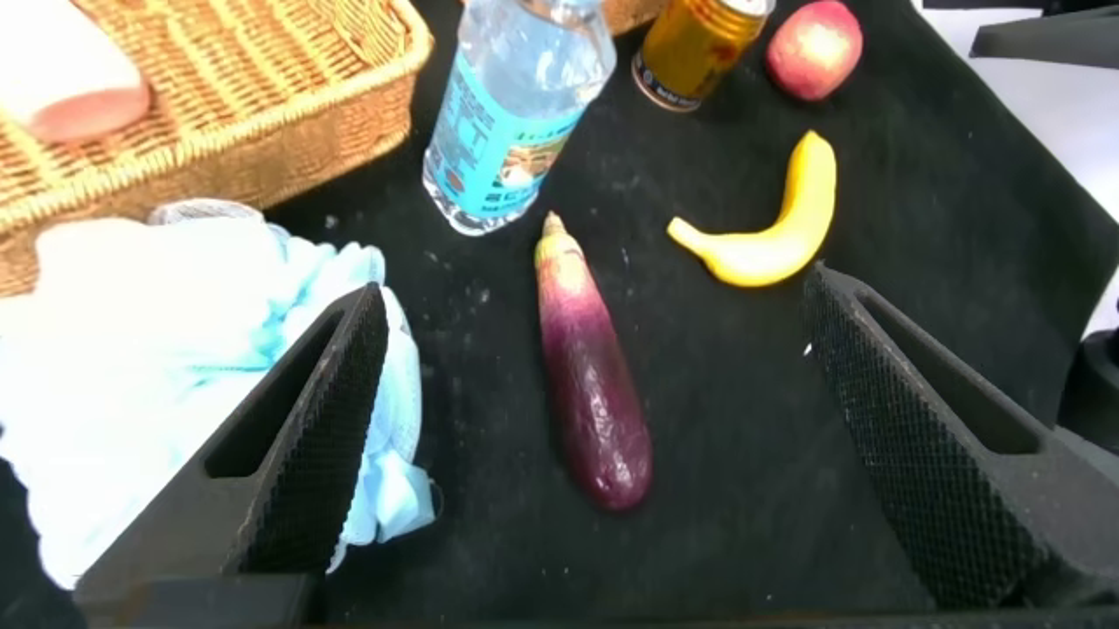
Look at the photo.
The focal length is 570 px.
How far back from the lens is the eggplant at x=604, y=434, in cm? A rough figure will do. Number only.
27
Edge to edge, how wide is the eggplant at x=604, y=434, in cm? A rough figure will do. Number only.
4
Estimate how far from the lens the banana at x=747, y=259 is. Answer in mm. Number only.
368
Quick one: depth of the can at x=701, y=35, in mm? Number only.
380
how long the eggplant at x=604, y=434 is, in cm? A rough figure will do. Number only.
16
